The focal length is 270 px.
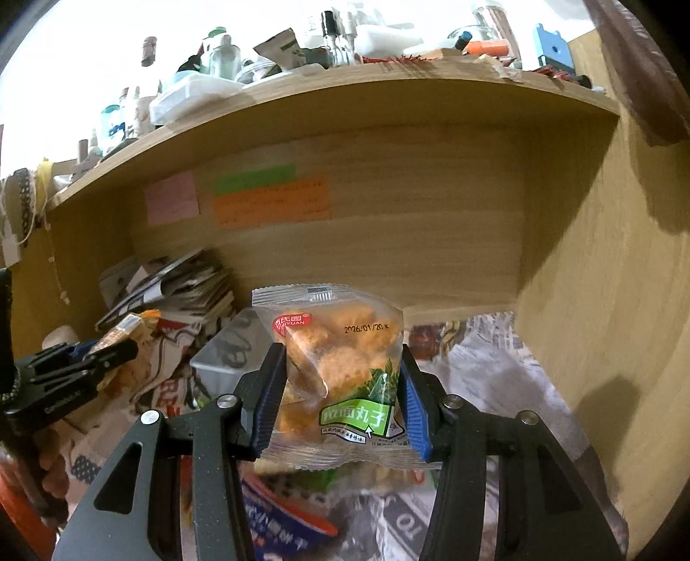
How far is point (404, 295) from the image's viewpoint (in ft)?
1.417

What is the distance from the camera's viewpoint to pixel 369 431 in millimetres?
92

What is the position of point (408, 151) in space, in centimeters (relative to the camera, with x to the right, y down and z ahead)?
(10.0, -19.2, 33.7)

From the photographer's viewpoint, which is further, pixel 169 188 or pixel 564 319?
pixel 169 188

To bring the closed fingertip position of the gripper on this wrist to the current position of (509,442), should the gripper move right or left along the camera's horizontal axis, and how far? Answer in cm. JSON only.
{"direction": "right", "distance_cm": 4.8}

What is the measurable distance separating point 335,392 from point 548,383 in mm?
345

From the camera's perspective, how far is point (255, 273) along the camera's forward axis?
0.459 metres

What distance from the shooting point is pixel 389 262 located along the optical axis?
413 millimetres

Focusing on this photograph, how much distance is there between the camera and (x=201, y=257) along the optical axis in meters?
0.460

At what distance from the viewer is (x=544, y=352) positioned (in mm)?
287

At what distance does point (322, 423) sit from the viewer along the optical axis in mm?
97

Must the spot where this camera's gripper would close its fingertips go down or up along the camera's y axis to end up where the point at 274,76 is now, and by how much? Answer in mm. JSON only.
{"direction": "up", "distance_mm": 186}

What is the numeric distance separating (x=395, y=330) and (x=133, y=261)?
622 millimetres

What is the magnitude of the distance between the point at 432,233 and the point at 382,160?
13.2cm

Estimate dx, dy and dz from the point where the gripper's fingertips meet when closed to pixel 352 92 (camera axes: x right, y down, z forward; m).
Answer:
(0.009, -0.179, 0.030)

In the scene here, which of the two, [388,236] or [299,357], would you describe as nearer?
[299,357]

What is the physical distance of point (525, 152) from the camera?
29.4cm

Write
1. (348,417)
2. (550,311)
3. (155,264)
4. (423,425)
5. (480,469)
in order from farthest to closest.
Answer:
(155,264) → (550,311) → (348,417) → (423,425) → (480,469)

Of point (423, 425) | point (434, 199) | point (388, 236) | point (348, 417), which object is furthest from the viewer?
point (388, 236)

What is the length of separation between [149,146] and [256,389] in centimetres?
23.3

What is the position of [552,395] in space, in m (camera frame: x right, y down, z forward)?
(0.283, 0.144, 0.245)

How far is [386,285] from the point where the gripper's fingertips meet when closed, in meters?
0.313

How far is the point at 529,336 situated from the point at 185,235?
2.080 ft

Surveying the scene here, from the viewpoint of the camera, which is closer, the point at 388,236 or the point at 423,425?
the point at 423,425

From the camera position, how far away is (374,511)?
0.568ft

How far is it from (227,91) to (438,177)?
303 mm

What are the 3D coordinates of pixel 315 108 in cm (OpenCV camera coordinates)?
(-2.0, -15.3, 19.2)
